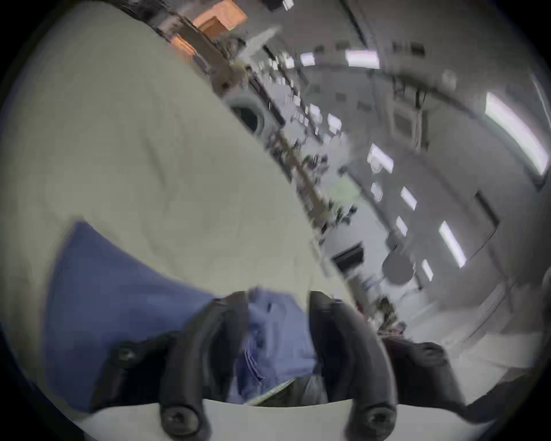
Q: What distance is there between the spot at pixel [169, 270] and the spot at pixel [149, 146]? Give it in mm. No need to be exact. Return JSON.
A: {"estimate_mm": 166}
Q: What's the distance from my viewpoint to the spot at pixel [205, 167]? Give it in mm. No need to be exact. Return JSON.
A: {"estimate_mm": 285}
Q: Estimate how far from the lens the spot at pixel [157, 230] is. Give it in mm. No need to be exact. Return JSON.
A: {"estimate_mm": 140}
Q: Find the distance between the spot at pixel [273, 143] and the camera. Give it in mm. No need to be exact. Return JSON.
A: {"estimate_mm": 1650}
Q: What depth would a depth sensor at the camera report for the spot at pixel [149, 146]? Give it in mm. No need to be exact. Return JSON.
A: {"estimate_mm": 163}
